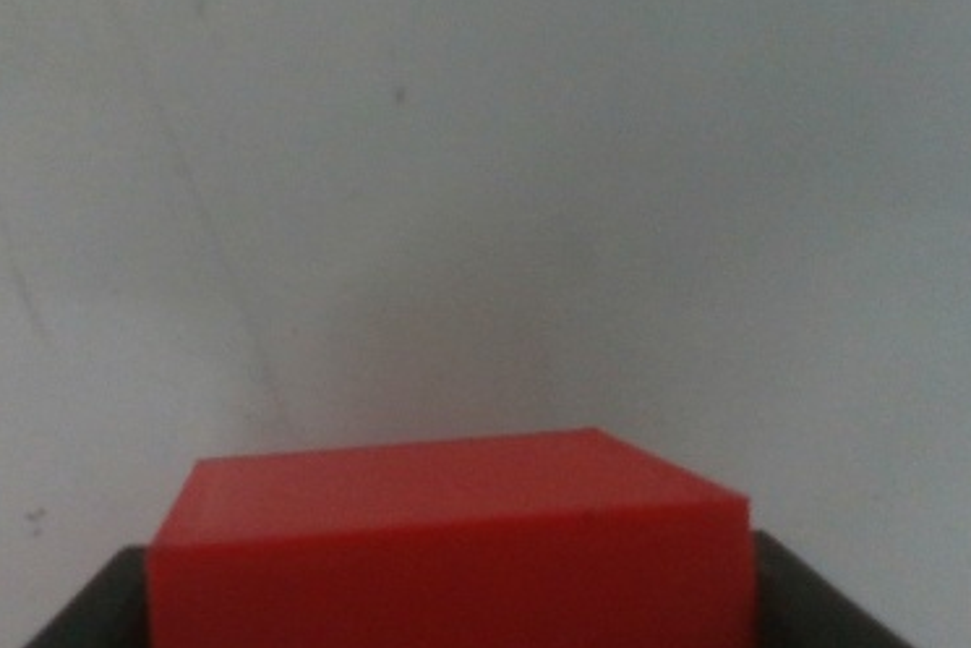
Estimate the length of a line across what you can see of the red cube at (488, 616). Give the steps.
Actual size ~ 5.2 cm
Endpoints: (153, 623), (753, 612)
Apparent size = sqrt((753 - 153)**2 + (623 - 612)**2) = 600 px
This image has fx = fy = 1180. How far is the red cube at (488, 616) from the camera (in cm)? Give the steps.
Distance from the camera = focal length * actual size / apparent size = 1180 * 5.2 / 600 = 10.2 cm
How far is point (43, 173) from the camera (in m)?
0.160
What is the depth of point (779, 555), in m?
0.112
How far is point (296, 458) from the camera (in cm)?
15.3
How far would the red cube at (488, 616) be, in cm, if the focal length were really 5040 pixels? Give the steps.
Distance from the camera = focal length * actual size / apparent size = 5040 * 5.2 / 600 = 43.7 cm
